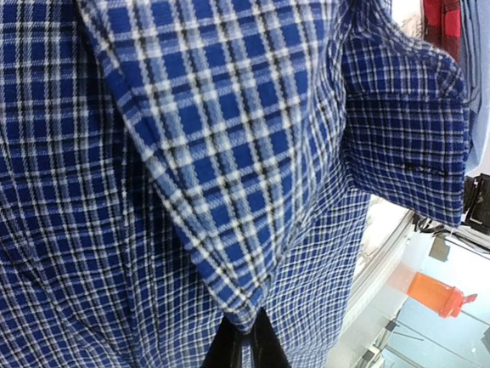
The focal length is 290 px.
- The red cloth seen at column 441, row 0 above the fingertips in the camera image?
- Yes
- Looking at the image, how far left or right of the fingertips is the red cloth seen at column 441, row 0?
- Right by 167mm
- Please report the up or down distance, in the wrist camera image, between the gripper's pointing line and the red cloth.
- Up by 145mm
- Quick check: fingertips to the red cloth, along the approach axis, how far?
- Around 157mm
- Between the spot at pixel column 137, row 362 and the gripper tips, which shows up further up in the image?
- The gripper tips
